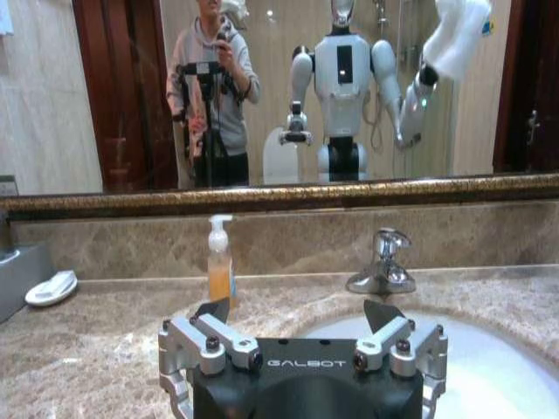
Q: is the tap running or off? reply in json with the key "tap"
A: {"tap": "off"}
Q: How far off is the white soap dish at [51, 287] from the orange soap bottle at [220, 262]?
A: 35.8 centimetres or so.
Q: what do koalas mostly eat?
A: koalas mostly eat eucalyptus leaves.
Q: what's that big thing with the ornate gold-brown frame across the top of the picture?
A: it's a wall mirror.
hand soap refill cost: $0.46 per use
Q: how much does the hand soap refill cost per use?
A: $0.46 per use
Q: The point at [64, 159] or the orange soap bottle at [220, 262]: which one is farther away from the camera?
A: The point at [64, 159] is farther.
Q: How far away from the viewer does the white soap dish at [51, 287] sit?
A: 56.0 centimetres from the camera.
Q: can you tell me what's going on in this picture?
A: a robot gripper is in front of a bathroom counter with a sink and a soap bottle, and the mirror shows a white humanoid robot holding up a white cloth next to a person with a phone.
